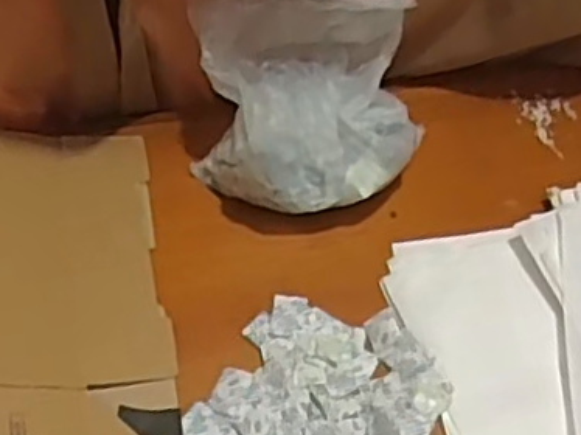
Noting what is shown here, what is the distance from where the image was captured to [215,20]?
821mm

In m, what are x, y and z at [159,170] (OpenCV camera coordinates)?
(-0.128, -0.046, 0.893)

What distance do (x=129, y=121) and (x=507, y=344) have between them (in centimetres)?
42.7

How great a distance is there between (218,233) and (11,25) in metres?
0.257

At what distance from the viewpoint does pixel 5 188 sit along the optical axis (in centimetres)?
83.8

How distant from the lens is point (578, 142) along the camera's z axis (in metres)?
0.949

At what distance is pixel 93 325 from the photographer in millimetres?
844

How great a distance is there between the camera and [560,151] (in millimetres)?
941

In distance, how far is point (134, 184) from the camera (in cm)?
88.7

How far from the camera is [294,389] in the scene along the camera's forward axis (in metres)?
0.753

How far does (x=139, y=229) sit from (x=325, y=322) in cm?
21.0

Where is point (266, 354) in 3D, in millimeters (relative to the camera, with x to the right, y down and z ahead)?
(-21, 118, 776)

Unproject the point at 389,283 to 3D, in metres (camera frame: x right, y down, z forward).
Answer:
(0.090, 0.061, 0.837)

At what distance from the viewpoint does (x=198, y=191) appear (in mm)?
883

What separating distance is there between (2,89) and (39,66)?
0.045 metres

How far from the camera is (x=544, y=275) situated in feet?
2.690
